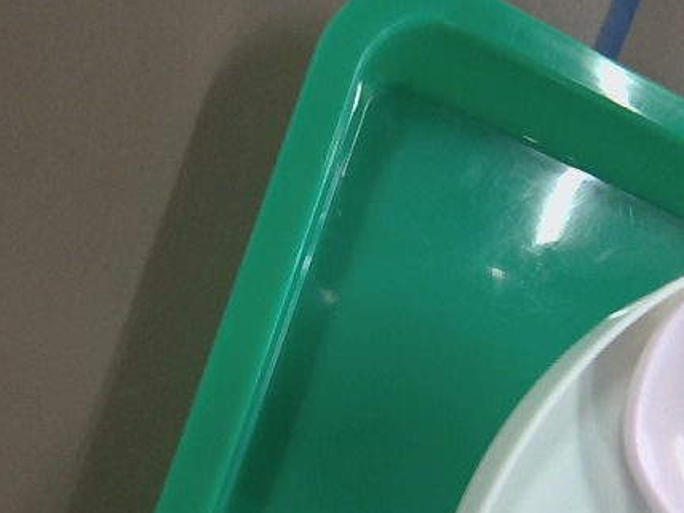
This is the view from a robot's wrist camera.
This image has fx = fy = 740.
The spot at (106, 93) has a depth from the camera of 211 mm.
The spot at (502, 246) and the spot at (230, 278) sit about 91 mm from each other.
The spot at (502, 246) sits 246 mm from the camera.
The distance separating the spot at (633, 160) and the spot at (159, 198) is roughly 152 mm.
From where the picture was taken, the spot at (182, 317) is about 217 mm away.
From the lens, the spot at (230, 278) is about 221 mm away.
